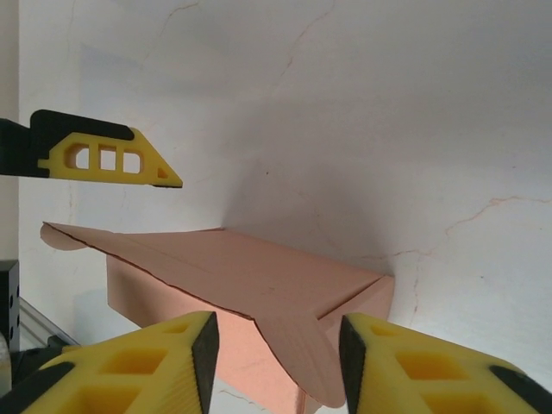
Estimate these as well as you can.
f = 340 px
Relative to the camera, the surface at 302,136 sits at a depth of 24.5 cm.
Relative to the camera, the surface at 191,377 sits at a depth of 7.0 cm.
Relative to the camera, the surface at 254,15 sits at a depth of 26.6 cm.
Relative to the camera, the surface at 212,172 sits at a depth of 30.1 cm.
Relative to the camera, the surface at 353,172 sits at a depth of 22.4 cm.
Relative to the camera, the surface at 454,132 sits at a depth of 18.8 cm.
